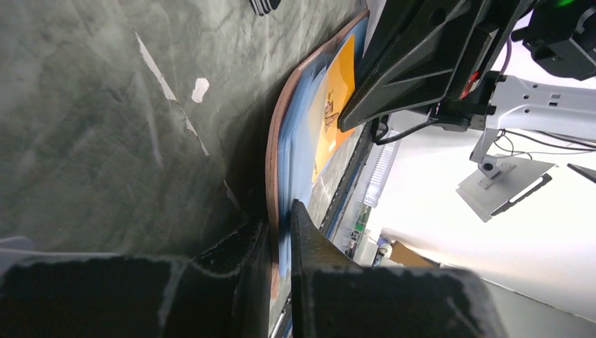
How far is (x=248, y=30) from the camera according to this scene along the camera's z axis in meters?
0.093

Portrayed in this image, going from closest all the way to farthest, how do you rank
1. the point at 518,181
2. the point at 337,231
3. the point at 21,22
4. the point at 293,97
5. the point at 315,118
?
1. the point at 21,22
2. the point at 293,97
3. the point at 315,118
4. the point at 337,231
5. the point at 518,181

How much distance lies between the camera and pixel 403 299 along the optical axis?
0.031 meters

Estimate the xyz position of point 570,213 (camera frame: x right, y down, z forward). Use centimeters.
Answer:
(129.0, 19.8, 141.6)

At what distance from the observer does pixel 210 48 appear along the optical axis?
0.264 feet

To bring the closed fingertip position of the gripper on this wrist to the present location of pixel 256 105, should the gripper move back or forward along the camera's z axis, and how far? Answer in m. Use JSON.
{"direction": "back", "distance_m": 0.036}

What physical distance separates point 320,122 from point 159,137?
99mm

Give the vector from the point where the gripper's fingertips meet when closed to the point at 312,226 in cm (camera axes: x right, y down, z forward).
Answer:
(1.1, 0.2, -4.3)

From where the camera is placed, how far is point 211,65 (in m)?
0.083

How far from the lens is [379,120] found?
43.3 centimetres

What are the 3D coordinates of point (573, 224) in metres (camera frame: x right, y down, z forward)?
(1.359, 0.261, 1.473)

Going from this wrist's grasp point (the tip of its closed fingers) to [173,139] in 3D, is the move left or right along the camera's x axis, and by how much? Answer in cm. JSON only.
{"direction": "left", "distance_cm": 2.6}

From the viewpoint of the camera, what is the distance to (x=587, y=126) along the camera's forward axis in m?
0.364

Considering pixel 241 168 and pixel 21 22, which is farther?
pixel 241 168

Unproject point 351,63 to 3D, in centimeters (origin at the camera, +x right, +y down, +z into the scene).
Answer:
(3.1, -6.2, 17.3)

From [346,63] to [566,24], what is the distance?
0.597 ft

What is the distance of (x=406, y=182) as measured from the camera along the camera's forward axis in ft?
5.581

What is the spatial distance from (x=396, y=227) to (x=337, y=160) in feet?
7.208

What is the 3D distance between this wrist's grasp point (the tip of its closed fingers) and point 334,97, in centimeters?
6.8

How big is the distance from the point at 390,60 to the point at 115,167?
160 mm

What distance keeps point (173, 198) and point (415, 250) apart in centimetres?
276.4

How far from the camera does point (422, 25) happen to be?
166mm

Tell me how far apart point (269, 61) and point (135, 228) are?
0.072 meters

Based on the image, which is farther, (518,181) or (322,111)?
(518,181)

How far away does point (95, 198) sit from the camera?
6.3cm

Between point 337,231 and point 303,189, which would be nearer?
point 303,189

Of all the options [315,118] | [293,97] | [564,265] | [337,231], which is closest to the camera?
[293,97]
